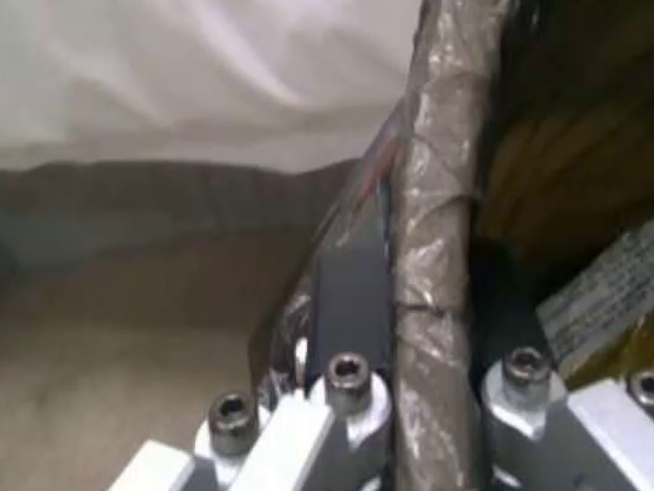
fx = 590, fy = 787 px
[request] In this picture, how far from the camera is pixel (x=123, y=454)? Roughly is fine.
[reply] 64 cm
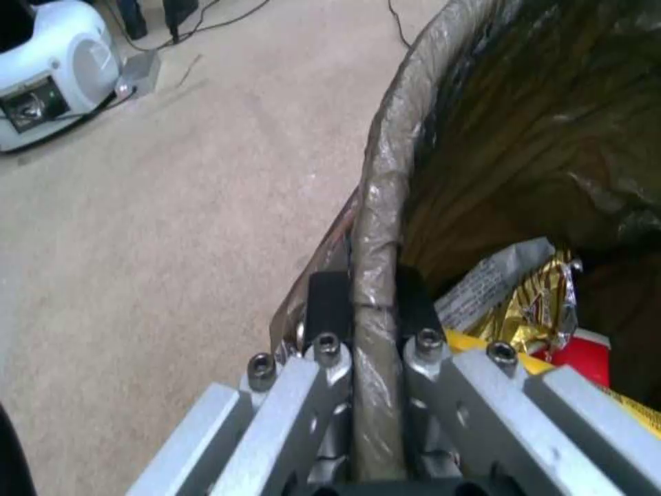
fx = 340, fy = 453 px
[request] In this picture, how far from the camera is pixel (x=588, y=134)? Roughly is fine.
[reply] 20 cm
